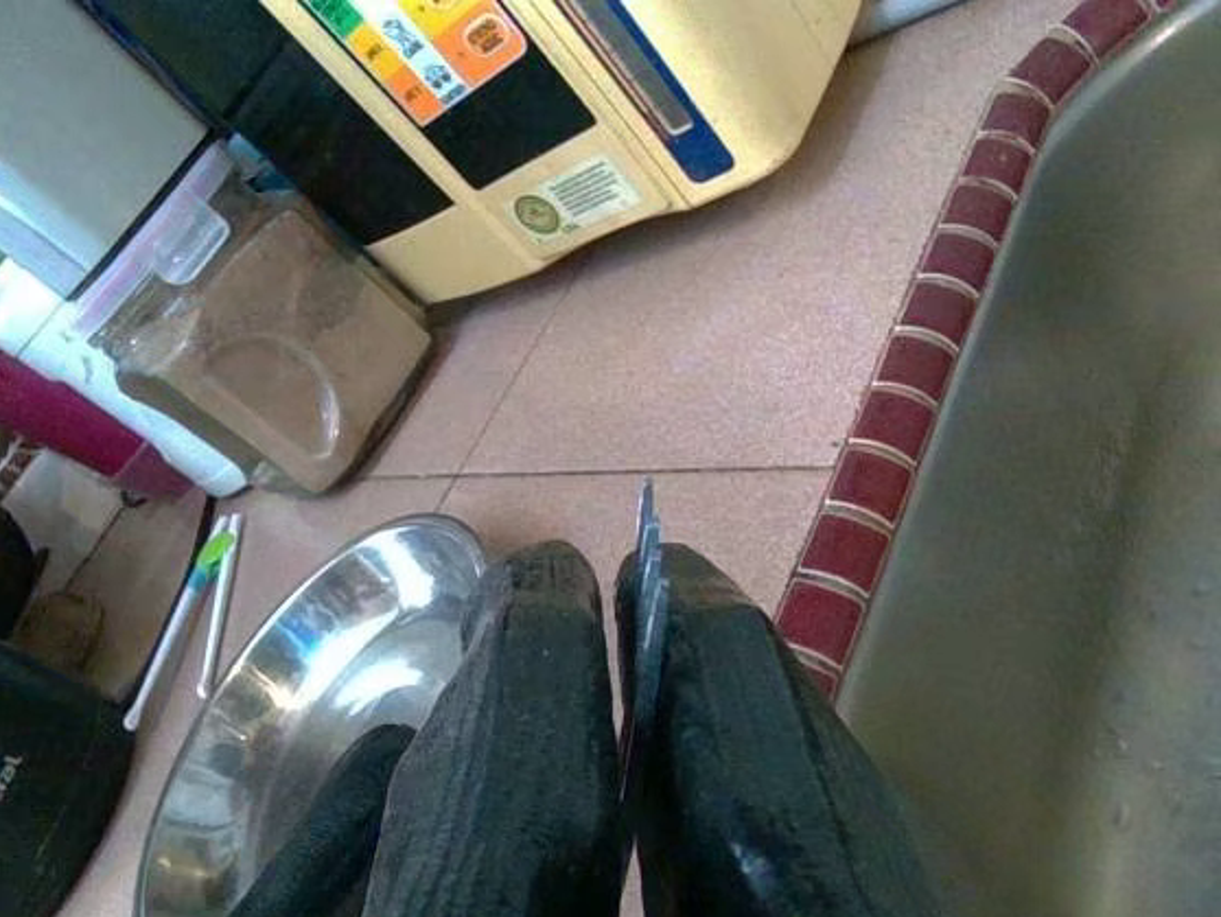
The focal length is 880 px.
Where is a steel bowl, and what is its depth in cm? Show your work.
Pixel: (357, 655)
Edge pixels: (138, 886), (474, 535)
Size in pixels = √((474 − 138)² + (886 − 535)²) = 486 px
Actual size ≈ 15.9 cm
Distance = focal length × actual size ÷ size in pixels = 880 × 15.9 ÷ 486 = 28.8 cm
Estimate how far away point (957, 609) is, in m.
0.223
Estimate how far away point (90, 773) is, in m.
0.399
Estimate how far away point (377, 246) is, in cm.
41.4
